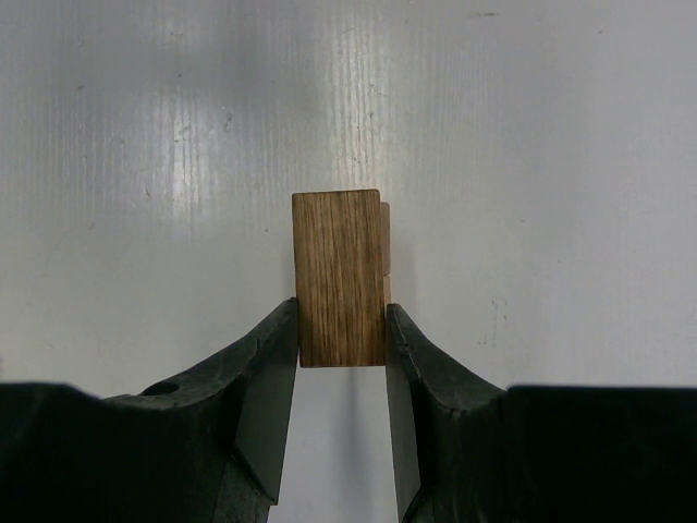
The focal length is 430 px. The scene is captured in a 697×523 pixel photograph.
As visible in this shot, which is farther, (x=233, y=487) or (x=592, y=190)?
(x=592, y=190)

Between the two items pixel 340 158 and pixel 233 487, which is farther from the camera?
pixel 340 158

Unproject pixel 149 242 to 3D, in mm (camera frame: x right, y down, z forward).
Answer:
(-110, -9, 225)

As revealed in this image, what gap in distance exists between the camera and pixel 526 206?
243mm

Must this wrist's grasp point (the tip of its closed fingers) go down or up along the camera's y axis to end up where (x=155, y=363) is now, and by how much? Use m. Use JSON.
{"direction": "down", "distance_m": 0.037}

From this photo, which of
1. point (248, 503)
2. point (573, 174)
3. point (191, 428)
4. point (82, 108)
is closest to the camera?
point (191, 428)

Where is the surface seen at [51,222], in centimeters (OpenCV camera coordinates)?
(-15.9, -1.9, 22.0)

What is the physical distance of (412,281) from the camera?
0.780ft

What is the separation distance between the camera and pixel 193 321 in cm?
22.8

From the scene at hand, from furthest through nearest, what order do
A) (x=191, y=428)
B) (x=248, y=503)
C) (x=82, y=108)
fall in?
1. (x=82, y=108)
2. (x=248, y=503)
3. (x=191, y=428)

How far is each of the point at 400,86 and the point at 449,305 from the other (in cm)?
12.4

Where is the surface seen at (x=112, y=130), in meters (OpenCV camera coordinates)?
(-0.128, -0.068, 0.222)

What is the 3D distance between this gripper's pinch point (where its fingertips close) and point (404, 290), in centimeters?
9.4

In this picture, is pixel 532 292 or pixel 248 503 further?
pixel 532 292

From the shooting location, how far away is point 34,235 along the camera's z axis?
8.64 inches

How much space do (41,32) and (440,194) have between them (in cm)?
22.4

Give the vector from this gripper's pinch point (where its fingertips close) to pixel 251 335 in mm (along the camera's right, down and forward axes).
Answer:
(-22, 1, -37)

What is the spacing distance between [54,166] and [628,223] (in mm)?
319

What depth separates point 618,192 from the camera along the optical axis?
0.247 m

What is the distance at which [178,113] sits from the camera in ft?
0.736

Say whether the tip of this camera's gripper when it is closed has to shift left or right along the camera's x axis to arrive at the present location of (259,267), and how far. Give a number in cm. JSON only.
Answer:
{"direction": "left", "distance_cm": 4.7}

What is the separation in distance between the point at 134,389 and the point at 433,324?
165 millimetres

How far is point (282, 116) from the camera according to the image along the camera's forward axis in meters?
0.229

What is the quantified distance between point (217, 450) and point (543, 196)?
0.750 ft

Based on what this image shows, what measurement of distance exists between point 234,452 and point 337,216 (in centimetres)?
8.5

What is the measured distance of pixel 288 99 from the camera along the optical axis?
0.229 metres

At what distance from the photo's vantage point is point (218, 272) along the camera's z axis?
228 mm
